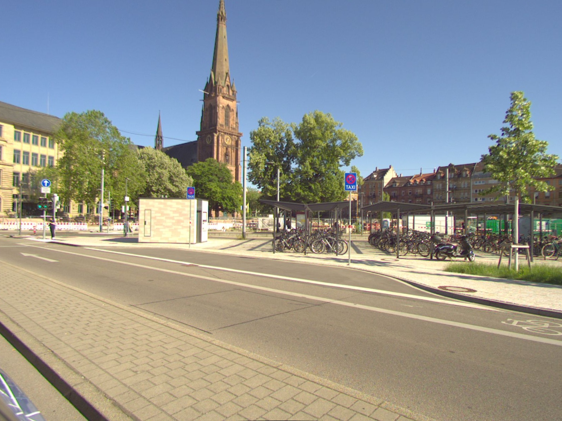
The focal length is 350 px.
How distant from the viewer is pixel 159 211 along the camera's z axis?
22348mm

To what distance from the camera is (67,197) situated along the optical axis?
2402 inches

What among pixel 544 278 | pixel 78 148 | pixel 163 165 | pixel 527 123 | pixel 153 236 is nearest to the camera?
pixel 544 278

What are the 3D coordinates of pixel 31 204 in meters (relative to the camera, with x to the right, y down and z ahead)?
(-49.57, -1.28, 69.64)

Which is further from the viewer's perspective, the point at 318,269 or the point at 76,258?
the point at 76,258

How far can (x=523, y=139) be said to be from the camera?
1089 cm

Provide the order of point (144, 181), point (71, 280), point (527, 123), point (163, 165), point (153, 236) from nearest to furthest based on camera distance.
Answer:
1. point (71, 280)
2. point (527, 123)
3. point (153, 236)
4. point (144, 181)
5. point (163, 165)

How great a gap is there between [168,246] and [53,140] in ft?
187

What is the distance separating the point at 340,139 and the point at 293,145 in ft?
37.4

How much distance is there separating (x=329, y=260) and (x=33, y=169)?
7924 centimetres

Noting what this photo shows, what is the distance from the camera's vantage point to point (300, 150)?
60.6m

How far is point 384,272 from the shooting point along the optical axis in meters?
10.6

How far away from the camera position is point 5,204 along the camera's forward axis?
66492 mm

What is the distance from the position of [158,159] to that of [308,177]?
112ft

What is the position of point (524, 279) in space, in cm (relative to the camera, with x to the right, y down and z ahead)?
(706, 193, 1012)

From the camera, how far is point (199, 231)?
928 inches

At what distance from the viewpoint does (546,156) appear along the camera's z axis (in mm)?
10619

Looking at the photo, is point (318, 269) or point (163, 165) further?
point (163, 165)

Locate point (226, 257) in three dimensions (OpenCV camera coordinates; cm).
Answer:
(-231, 194, 1493)

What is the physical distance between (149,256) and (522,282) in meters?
13.4

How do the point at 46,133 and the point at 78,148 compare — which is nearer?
the point at 78,148

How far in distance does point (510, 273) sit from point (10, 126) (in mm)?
83518

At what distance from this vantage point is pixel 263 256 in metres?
15.6
